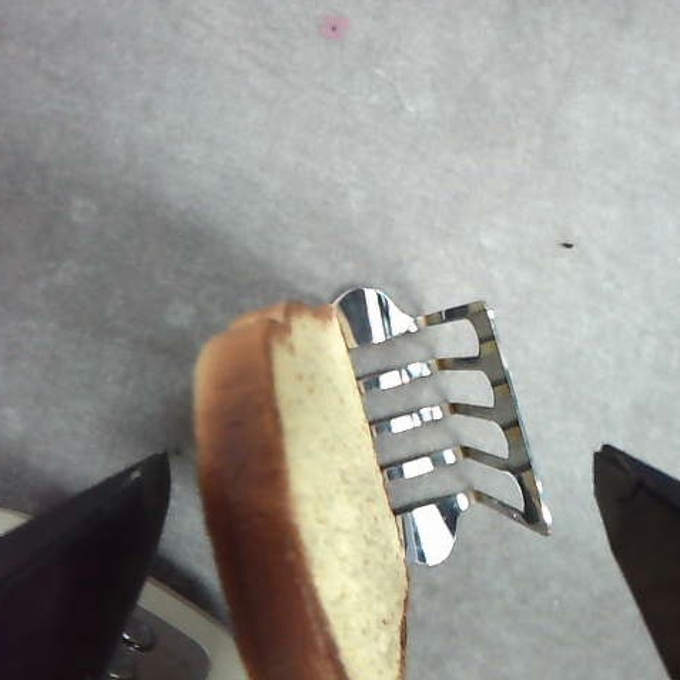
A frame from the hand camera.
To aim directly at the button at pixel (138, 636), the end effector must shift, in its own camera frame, down.
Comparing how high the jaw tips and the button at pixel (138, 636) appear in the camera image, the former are higher.
